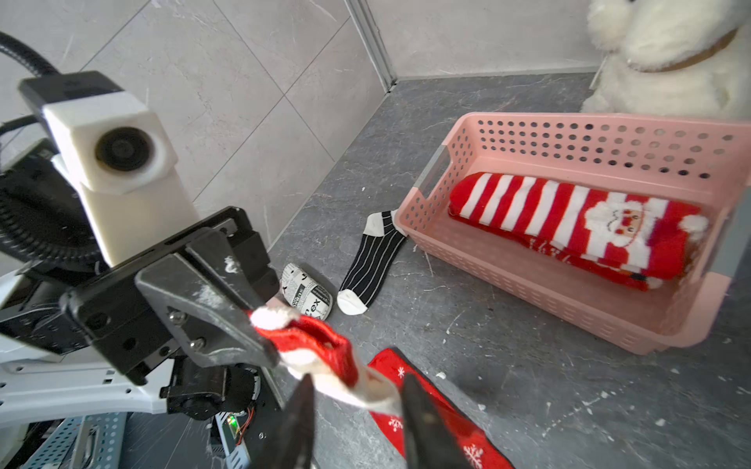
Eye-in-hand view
**which way does the red snowflake sock near column 475, row 440 need to move to get to the basket near column 658, row 157? left or right?**
right

**Relative to the basket near column 658, row 157, is the red snowflake sock near column 475, row 440 closer to or farther from the camera?**
closer

**Image-space vertical direction needed to move the basket near column 658, row 157 onto the red snowflake sock near column 475, row 440: up or down?**
down

